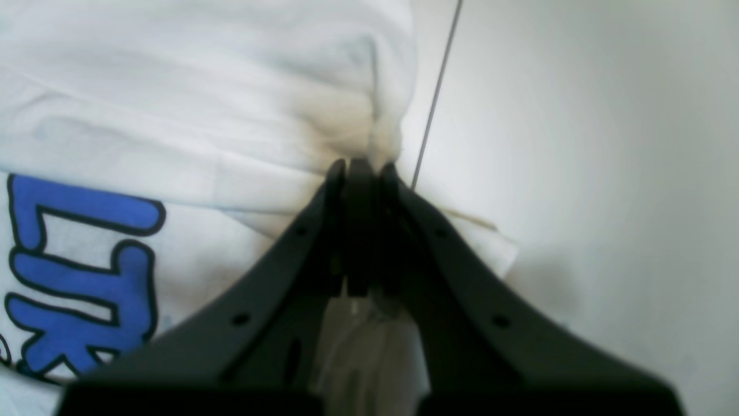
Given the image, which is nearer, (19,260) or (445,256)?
(445,256)

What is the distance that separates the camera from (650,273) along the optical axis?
0.139 metres

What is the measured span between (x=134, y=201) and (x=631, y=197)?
20.5cm

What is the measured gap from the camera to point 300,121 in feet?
0.399

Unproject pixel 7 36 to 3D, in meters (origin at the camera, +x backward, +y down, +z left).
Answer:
(-0.114, -0.064, 0.135)

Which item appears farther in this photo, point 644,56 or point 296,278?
point 644,56

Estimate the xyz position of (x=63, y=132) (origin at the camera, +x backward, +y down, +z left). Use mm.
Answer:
(-121, -30, 119)

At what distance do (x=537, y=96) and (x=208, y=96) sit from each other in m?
0.128

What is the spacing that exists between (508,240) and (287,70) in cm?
11.3

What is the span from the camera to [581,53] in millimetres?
122

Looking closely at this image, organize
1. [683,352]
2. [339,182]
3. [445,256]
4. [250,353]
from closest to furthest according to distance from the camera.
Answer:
[250,353]
[445,256]
[339,182]
[683,352]

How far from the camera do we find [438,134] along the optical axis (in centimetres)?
12.8

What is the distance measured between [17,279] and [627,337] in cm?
27.3

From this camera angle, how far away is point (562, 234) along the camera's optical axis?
0.446 feet

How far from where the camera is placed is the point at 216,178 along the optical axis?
0.124 metres

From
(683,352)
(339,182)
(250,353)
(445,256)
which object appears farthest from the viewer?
(683,352)

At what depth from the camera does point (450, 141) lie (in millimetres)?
129

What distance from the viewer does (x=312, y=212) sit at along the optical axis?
91 mm

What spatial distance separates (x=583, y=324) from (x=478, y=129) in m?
0.102

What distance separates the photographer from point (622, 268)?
13.8 cm

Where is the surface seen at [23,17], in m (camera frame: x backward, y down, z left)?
(-0.113, -0.071, 0.128)

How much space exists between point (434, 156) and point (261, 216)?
74 mm
